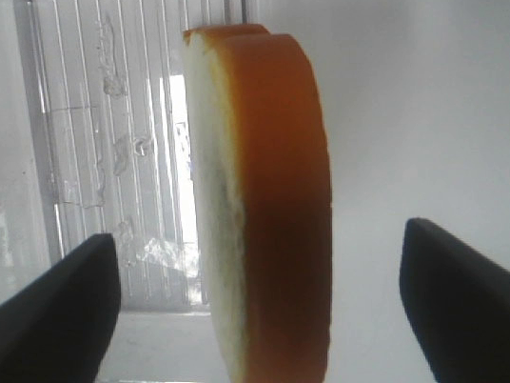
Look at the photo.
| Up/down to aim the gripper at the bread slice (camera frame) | up |
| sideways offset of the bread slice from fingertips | right 0.002 metres |
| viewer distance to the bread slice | 0.104 metres |
